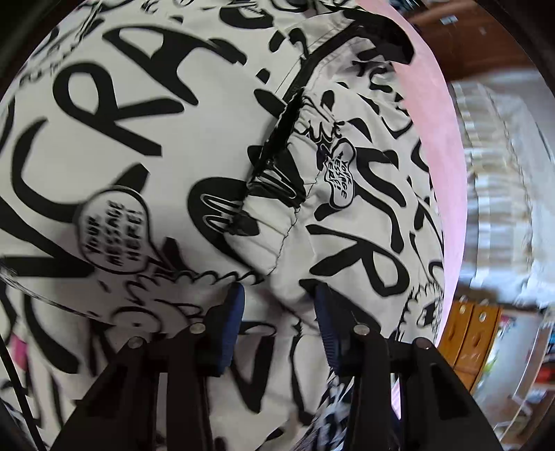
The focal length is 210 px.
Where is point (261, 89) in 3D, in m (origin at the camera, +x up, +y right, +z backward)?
(0.112, -0.012, -0.136)

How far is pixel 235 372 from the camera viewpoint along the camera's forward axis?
12.9 centimetres

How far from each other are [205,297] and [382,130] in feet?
0.81

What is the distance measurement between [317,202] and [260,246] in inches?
2.08

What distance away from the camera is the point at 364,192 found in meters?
0.18

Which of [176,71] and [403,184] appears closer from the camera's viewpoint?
[176,71]

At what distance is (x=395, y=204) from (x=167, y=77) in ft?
0.77

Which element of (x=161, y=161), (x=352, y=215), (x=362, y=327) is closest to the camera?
(x=362, y=327)

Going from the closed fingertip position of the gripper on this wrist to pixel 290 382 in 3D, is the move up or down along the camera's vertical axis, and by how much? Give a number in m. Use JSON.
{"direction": "down", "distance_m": 0.083}

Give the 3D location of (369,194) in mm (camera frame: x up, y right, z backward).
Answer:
(38, 84, -180)

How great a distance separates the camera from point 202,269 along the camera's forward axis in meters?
0.12

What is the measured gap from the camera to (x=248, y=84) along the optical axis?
130 mm

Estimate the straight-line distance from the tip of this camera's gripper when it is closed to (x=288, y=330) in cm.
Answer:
3.8

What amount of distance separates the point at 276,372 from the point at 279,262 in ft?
0.29

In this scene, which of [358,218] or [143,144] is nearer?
[143,144]

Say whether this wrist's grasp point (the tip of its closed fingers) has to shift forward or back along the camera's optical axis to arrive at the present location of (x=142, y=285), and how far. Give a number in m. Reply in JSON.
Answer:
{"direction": "back", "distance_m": 0.026}

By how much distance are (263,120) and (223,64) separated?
57mm

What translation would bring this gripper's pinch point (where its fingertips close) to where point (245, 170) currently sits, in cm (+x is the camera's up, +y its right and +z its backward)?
(7.7, -2.0, -0.3)

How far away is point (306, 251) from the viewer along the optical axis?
0.14m

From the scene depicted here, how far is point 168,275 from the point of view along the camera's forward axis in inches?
4.38

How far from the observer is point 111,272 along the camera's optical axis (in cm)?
9.4

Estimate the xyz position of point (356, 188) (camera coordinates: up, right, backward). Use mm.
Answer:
(41, 68, -172)

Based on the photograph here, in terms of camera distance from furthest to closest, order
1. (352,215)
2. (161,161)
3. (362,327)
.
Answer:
(352,215) > (161,161) > (362,327)

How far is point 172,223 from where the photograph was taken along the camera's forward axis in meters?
0.11

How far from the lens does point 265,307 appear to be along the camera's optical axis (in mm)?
139

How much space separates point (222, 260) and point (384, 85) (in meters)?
0.28
